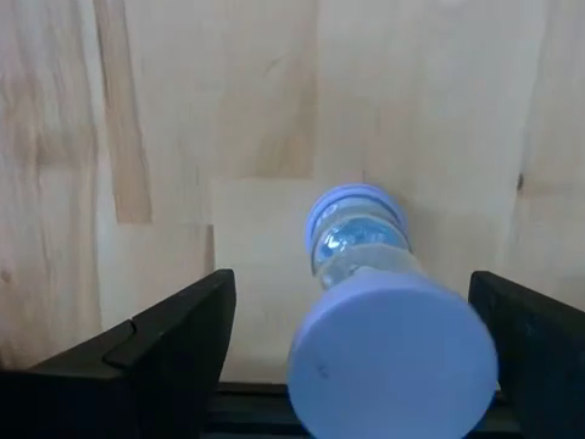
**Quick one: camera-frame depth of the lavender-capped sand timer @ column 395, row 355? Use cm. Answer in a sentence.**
In camera coordinates, the lavender-capped sand timer @ column 395, row 355 has a depth of 7.8 centimetres.

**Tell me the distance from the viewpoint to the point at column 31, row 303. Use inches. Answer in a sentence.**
The range from the camera to the point at column 31, row 303 is 7.7 inches.

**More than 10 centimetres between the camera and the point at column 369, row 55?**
Yes.

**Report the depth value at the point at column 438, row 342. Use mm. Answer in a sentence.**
The point at column 438, row 342 has a depth from the camera of 77 millimetres.

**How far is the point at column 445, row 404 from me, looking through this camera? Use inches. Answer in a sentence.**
The depth of the point at column 445, row 404 is 3.2 inches.

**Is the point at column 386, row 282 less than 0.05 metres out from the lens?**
No.

